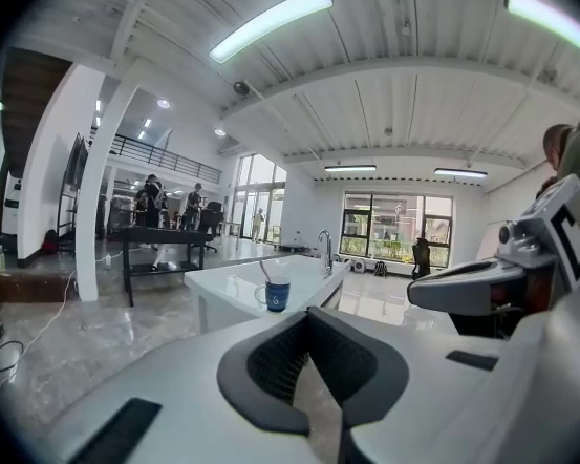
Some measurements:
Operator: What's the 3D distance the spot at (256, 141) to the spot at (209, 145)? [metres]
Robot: 4.20m
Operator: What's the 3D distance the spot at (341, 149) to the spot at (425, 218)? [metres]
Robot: 3.39m
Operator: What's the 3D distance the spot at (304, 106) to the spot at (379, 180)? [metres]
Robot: 3.43m
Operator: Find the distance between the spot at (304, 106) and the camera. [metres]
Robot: 1.96m
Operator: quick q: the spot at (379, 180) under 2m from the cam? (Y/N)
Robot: N
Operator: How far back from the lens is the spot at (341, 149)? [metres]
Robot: 3.00m
